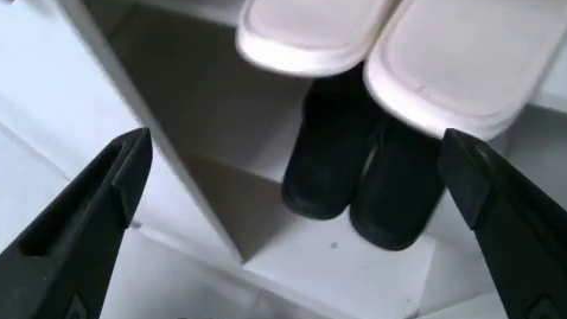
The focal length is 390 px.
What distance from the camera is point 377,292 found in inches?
24.19

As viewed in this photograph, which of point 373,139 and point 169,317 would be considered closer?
point 373,139

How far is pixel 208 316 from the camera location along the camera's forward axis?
2.496 feet

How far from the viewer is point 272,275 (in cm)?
64.0

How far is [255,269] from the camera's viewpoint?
0.647 meters

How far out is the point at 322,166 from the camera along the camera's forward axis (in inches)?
17.45

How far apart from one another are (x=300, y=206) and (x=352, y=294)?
25.4 centimetres

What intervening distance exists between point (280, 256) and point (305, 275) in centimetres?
5.2

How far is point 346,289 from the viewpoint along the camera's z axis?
613 mm

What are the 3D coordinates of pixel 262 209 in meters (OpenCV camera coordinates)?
(-0.038, 0.089, 0.693)

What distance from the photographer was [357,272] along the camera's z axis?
62.2cm

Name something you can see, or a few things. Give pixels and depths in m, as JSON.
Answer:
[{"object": "black slippers", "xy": [356, 179], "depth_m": 0.435}]

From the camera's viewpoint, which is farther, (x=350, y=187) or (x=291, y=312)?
(x=291, y=312)

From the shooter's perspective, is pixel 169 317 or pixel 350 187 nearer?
pixel 350 187

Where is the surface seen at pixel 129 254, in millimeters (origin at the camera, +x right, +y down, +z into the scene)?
(-335, 206, 827)

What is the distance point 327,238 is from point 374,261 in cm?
8.2

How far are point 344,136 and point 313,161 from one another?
47 millimetres

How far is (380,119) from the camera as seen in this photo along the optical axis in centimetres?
45.1
